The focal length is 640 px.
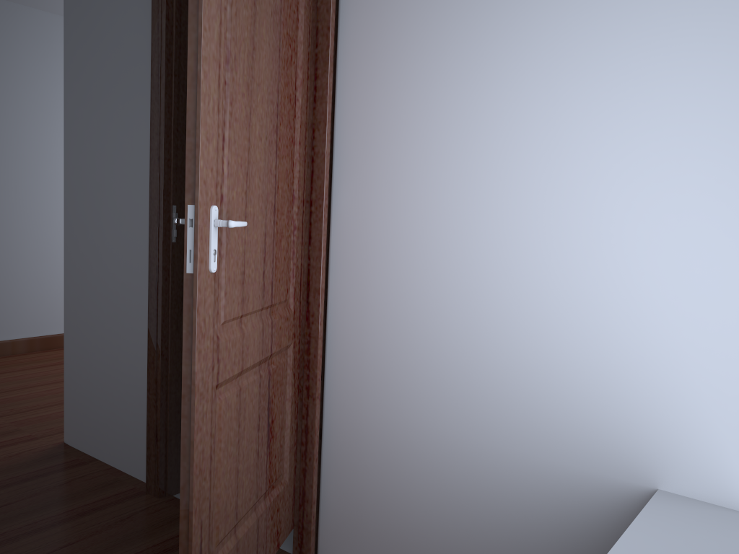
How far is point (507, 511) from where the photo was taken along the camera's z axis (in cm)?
162

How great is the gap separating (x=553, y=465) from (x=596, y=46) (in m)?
0.97

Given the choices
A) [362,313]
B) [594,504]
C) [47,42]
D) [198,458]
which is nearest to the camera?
[198,458]

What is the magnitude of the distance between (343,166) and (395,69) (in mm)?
310

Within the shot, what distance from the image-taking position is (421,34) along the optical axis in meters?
1.70

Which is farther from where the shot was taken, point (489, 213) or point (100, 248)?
point (100, 248)

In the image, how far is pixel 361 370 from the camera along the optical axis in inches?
74.0

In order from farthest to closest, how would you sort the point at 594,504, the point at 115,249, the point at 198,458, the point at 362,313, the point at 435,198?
the point at 115,249 > the point at 362,313 > the point at 435,198 > the point at 594,504 > the point at 198,458

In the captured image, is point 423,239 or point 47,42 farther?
point 47,42

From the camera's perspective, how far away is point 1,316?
4544 mm

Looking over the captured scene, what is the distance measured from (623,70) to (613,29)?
95 millimetres

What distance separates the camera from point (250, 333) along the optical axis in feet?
5.11

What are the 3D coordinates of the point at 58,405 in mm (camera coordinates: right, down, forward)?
(-1711, 705, 3524)

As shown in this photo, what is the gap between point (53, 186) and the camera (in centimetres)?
475

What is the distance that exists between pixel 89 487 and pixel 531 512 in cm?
179

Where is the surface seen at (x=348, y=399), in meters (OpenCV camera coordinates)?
(-0.06, 0.37, 1.92)

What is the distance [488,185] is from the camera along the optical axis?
5.26ft

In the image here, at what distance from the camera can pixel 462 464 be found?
5.54 feet

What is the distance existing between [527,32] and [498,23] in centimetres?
8

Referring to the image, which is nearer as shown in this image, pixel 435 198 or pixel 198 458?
pixel 198 458

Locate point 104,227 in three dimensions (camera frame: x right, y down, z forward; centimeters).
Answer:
(-111, -21, 268)

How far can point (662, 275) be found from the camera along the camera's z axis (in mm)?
1366

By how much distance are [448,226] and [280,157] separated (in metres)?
0.48
